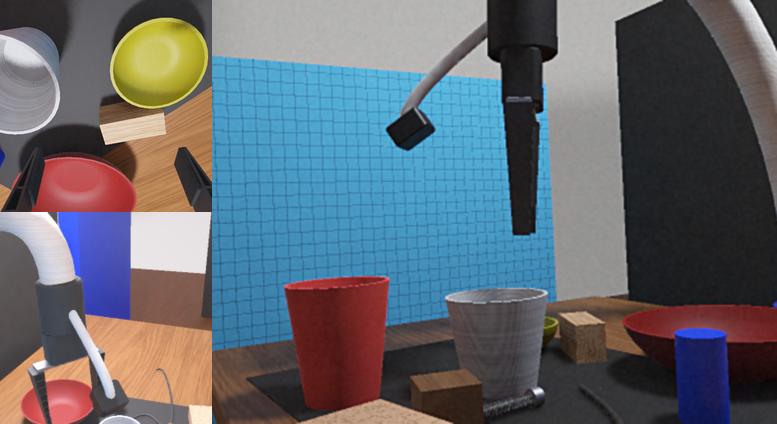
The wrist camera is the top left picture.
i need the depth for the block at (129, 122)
Approx. 24.3 centimetres.
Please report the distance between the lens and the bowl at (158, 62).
Approx. 24.2 centimetres.
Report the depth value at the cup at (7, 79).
Approx. 23.0 centimetres.
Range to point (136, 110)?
Approx. 25.1 centimetres.
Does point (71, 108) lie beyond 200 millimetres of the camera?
Yes.
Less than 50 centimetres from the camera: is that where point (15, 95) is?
Yes.
